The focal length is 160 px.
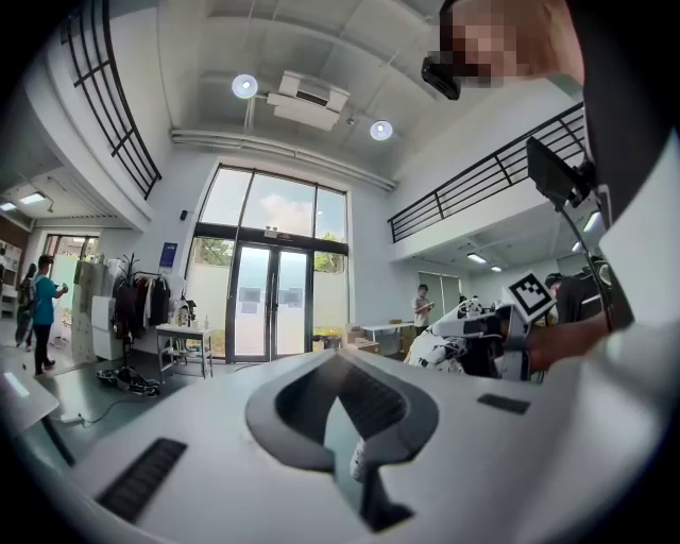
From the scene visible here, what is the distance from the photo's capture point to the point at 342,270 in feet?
12.748

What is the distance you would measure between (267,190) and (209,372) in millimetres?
3922

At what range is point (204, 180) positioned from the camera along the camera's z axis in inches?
101.48

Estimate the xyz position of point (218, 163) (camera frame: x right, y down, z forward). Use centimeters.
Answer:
(-289.9, -268.2, 291.1)

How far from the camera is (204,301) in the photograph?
253.8 centimetres

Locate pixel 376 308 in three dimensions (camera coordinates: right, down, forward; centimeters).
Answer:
(93.3, 85.4, 370.2)

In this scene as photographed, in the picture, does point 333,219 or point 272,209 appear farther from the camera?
point 333,219

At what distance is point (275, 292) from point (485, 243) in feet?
16.062

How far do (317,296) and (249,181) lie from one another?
3.286 meters

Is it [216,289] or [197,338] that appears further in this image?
[216,289]

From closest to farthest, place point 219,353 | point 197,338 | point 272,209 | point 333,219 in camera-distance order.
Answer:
point 197,338, point 219,353, point 272,209, point 333,219

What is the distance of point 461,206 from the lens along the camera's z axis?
2.677 m

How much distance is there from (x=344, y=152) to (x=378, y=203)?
1908mm

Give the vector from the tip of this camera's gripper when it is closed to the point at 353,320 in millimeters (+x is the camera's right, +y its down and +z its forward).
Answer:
(347, 1014, 3388)

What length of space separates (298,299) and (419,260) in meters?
3.838

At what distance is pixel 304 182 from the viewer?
3.924 m

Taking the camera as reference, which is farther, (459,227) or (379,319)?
(379,319)

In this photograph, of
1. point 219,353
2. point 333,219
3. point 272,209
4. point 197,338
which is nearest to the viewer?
point 197,338

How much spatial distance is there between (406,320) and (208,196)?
5.763m

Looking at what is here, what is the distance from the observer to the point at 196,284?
2.518 meters

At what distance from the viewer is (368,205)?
4290 millimetres

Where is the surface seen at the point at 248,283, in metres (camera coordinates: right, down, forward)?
(-1.785, 0.206, 2.963)

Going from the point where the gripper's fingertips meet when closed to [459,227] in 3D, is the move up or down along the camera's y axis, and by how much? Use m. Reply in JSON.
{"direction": "up", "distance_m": 0.898}

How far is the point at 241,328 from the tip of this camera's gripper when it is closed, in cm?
337.4

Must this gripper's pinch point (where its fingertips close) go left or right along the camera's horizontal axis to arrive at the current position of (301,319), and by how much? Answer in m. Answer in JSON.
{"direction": "left", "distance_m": 0.769}

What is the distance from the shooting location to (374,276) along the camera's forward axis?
3.865 meters

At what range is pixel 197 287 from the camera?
251.8 centimetres
